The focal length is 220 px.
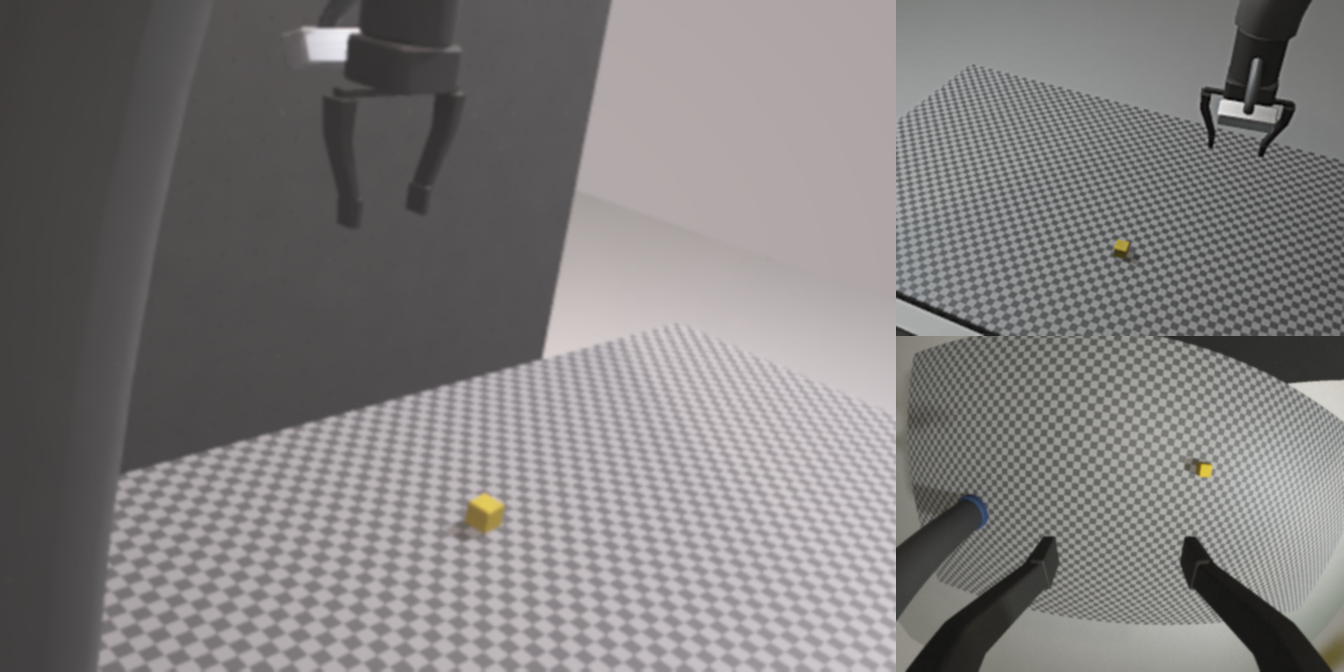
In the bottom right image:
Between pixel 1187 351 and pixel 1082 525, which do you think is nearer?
pixel 1187 351

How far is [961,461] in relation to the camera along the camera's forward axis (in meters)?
0.401

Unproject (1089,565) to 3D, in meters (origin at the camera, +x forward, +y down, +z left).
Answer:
(0.503, 0.148, 0.073)

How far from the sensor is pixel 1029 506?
0.444 meters

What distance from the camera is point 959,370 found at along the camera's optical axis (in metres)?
0.322

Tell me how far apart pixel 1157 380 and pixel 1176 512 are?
0.892ft

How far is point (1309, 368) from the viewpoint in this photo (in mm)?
534

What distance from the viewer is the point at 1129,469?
41.7 centimetres

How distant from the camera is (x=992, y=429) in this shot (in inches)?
14.92

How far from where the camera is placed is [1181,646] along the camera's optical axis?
6.846 ft

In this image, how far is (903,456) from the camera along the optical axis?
1221mm

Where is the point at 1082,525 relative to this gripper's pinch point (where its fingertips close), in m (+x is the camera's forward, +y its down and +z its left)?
(0.353, 0.022, 0.080)

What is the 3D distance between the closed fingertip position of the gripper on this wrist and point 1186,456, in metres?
0.348

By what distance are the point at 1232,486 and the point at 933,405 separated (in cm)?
72.7

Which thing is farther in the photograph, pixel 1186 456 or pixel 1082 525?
pixel 1082 525

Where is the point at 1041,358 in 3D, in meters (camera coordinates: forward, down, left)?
(0.331, -0.280, 0.152)

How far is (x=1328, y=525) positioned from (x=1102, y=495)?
73.2 centimetres

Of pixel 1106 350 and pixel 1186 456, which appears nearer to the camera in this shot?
pixel 1106 350

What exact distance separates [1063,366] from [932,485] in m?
0.450

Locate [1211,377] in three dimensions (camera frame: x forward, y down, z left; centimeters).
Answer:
(34.7, -24.7, -17.9)

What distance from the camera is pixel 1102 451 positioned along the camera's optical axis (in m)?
0.403

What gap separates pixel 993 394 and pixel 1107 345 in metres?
0.249

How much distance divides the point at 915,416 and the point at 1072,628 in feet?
7.116

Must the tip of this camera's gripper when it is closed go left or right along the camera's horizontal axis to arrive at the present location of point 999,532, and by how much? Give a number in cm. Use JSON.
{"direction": "left", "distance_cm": 29.3}
